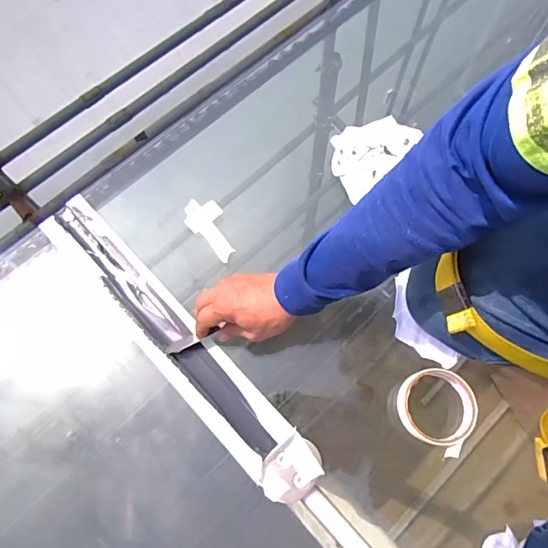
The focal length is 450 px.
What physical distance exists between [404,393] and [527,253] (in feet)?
0.714

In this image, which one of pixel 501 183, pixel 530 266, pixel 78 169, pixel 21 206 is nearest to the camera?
pixel 501 183

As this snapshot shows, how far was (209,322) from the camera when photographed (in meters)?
0.510

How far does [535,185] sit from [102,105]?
1994 millimetres

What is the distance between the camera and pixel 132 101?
1959 mm

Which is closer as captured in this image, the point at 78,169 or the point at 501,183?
the point at 501,183

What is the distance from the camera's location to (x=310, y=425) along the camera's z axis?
1253 millimetres

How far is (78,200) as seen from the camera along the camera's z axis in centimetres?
63.6

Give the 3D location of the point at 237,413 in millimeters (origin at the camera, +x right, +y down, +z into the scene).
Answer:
(-45, 170, 547)

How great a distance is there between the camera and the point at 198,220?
2.083ft

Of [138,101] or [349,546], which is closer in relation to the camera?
[349,546]

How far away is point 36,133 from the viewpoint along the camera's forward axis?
1.892 metres

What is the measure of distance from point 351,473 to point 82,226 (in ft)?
2.923

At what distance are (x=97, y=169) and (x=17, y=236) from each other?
0.402 metres

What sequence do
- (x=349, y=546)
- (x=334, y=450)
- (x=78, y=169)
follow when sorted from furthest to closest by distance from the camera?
1. (x=78, y=169)
2. (x=334, y=450)
3. (x=349, y=546)

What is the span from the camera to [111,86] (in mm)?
1974

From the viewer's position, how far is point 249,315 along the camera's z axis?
48.6 centimetres

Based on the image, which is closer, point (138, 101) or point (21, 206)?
point (21, 206)

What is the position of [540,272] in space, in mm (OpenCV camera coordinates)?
(245, -1, 411)

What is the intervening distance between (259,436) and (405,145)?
0.456 metres

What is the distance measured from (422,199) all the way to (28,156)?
1944mm

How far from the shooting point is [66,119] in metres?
1.901

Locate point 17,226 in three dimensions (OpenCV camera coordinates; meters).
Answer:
(-0.959, -0.179, 1.675)
